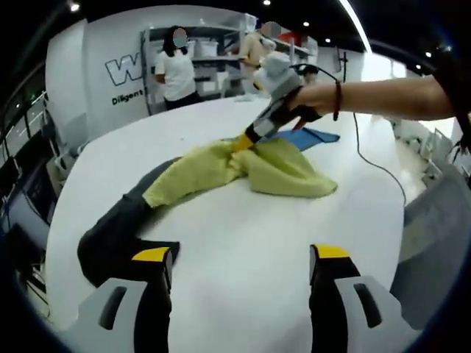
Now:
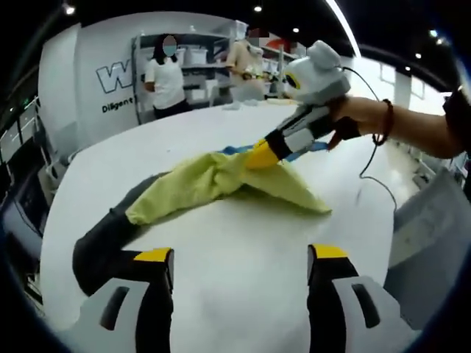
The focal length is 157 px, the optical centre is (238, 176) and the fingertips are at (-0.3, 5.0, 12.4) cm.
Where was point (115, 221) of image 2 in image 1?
[129, 206]
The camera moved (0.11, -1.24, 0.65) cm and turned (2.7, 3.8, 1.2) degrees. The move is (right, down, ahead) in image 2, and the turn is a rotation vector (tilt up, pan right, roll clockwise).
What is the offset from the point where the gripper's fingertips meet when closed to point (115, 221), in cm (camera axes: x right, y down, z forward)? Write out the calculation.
Same point in image 1: (129, 206)
Lens distortion: too large to triangulate
Estimated depth ≈ 19.9 cm
Right of the camera ≈ -21.2 cm
Down from the camera ≈ 7.8 cm
Offset = (right, down, depth) - fingertips = (-21.2, 7.8, 19.9) - (-0.3, 5.0, 12.4) = (-20.9, 2.8, 7.5) cm
Between the fingers? no
